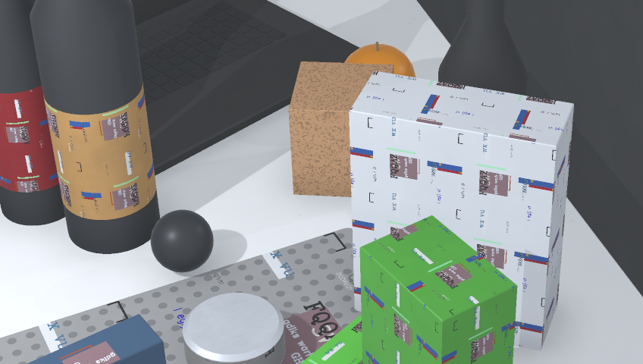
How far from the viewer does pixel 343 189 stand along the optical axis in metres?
1.38

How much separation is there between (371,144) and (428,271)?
14.2 centimetres

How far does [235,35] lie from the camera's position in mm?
1612

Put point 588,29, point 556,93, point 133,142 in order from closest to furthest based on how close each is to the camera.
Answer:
point 133,142 → point 588,29 → point 556,93

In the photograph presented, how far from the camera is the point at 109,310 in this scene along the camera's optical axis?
49.55 inches

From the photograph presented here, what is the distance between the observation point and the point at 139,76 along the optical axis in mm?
1252

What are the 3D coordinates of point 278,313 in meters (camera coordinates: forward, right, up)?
(1.196, -0.036, -0.110)

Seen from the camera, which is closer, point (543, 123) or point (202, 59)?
point (543, 123)

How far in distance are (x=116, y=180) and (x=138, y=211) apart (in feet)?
0.15

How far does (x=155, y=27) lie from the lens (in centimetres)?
163.5

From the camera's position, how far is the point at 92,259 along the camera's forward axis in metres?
1.32

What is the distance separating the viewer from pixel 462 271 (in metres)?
1.03

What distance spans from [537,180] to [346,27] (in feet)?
1.94

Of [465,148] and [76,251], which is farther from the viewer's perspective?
[76,251]

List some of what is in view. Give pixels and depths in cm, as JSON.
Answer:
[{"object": "box", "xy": [466, 179], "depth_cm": 112.0}]

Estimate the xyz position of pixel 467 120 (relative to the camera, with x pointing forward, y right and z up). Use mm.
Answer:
(1105, 113, 48)

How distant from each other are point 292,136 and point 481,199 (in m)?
0.27

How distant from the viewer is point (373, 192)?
1.16 metres
